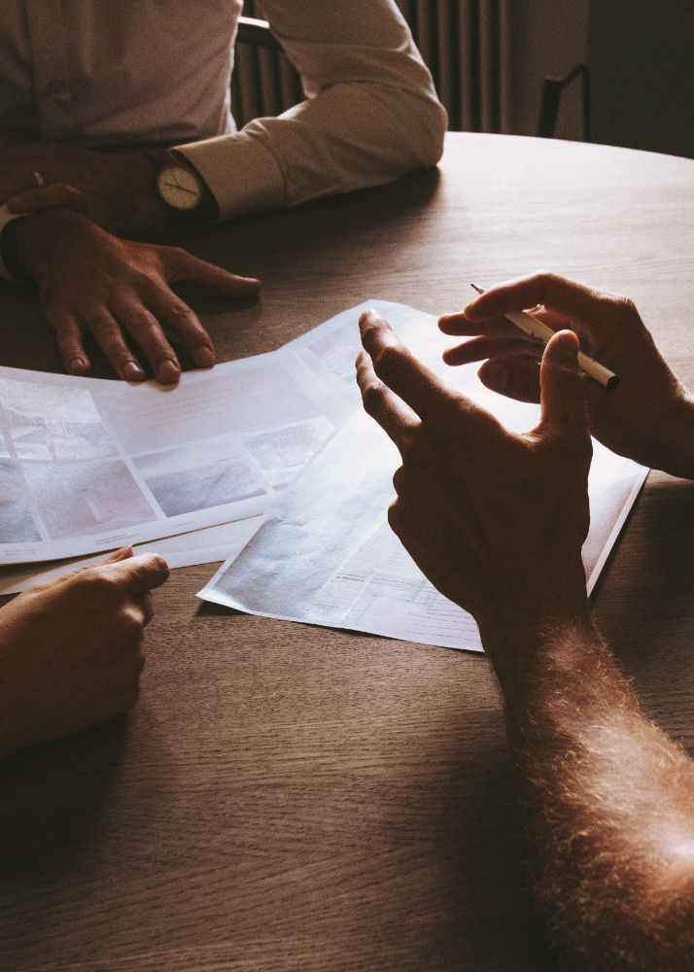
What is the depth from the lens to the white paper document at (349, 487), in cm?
66.7
